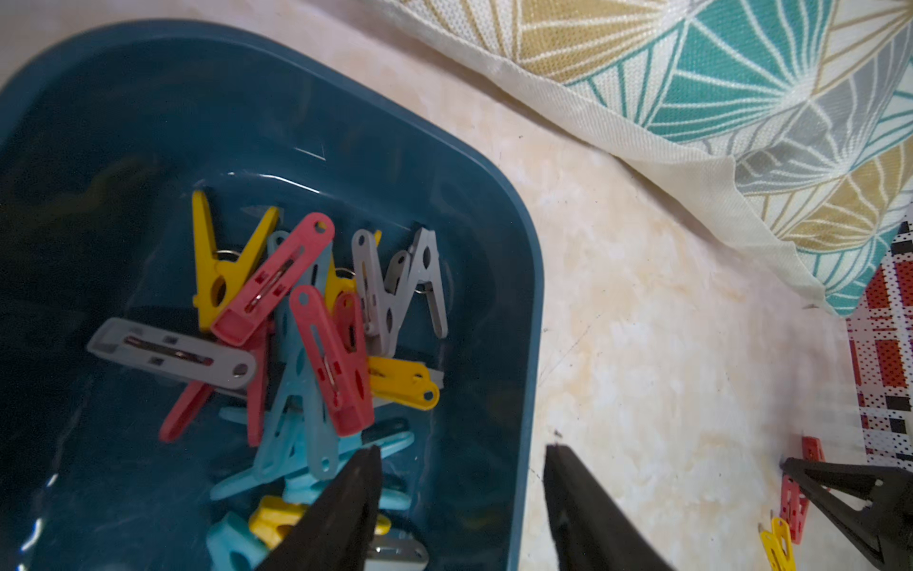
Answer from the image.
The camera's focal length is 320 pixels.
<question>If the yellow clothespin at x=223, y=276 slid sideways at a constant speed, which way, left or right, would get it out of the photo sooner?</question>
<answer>Left.</answer>
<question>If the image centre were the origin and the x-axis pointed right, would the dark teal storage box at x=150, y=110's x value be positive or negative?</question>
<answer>Negative.</answer>
